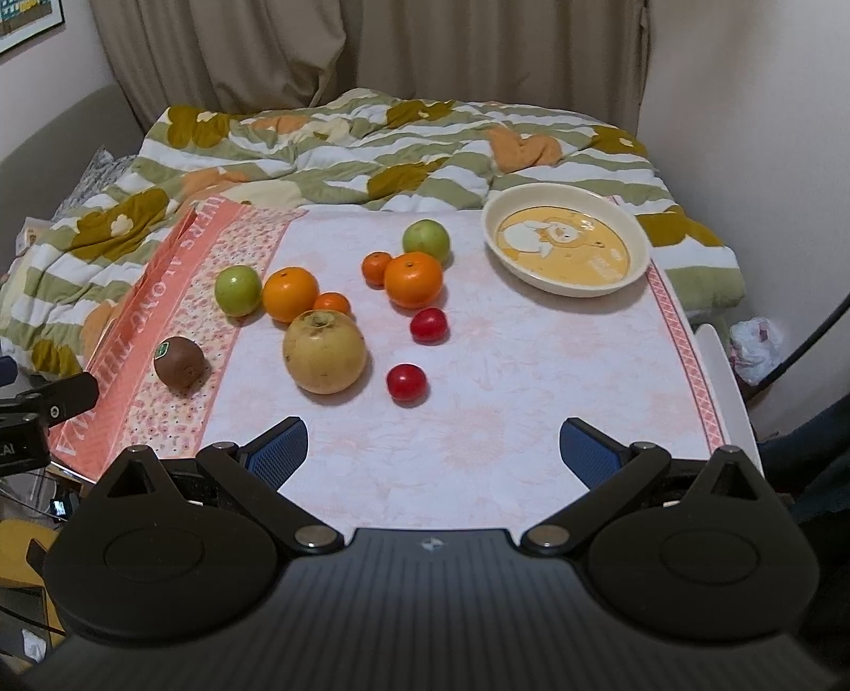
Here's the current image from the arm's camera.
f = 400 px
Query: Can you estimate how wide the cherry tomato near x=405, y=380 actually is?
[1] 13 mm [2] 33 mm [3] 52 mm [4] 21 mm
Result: 2
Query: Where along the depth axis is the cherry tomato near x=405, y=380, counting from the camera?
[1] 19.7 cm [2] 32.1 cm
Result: 2
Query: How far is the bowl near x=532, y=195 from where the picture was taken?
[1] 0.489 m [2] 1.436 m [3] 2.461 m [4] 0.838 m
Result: 1
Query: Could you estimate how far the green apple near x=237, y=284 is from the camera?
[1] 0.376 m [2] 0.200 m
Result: 1
